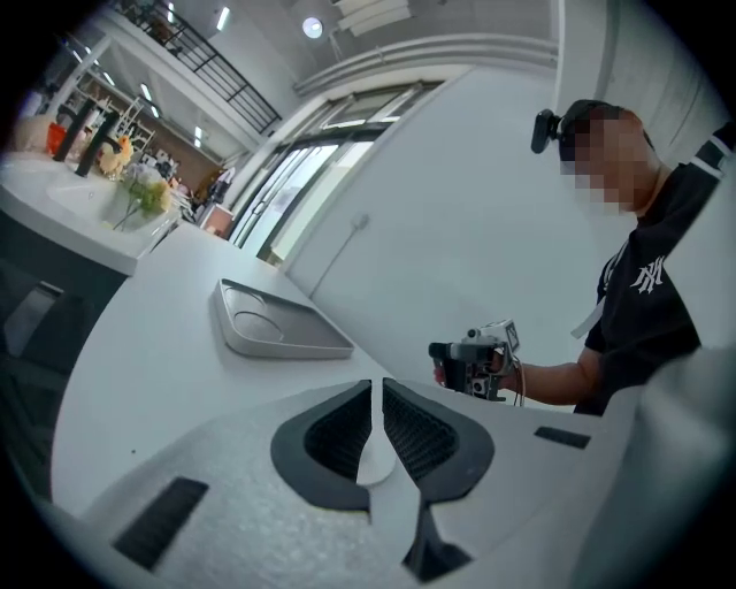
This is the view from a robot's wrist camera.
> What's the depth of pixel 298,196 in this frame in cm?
182.0 cm.
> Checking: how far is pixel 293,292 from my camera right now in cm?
73.0 cm.
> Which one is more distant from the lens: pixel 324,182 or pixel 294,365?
Pixel 324,182.
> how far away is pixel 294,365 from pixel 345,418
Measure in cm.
24.8 cm.
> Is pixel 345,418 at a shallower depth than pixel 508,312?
Yes.
